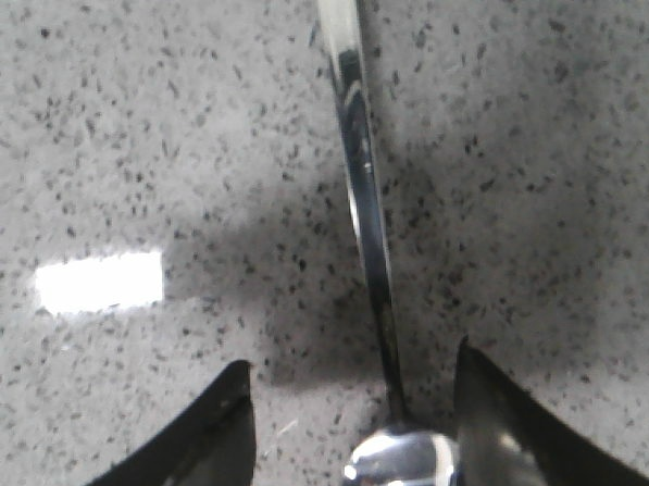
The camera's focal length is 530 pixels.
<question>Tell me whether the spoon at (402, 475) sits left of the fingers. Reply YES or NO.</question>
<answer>NO</answer>
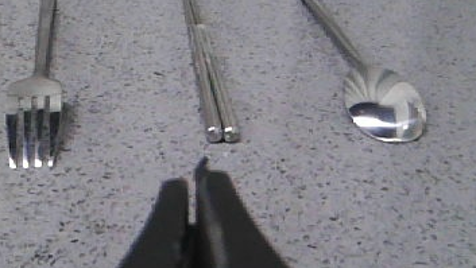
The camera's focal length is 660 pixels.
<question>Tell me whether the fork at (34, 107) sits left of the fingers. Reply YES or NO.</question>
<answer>YES</answer>
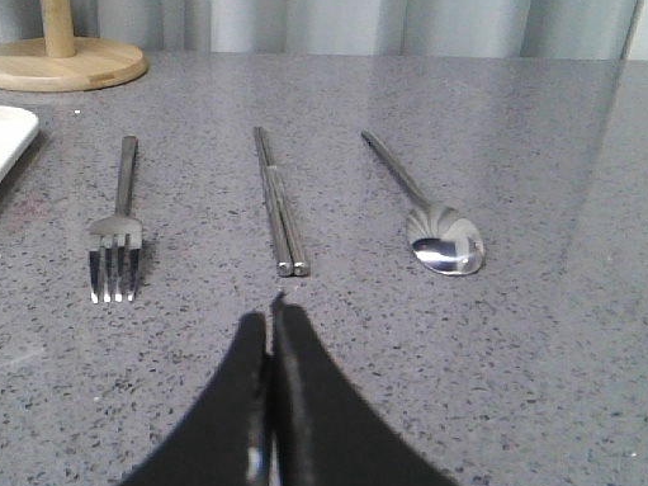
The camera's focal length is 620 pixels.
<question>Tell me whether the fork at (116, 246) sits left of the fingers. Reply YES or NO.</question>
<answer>YES</answer>
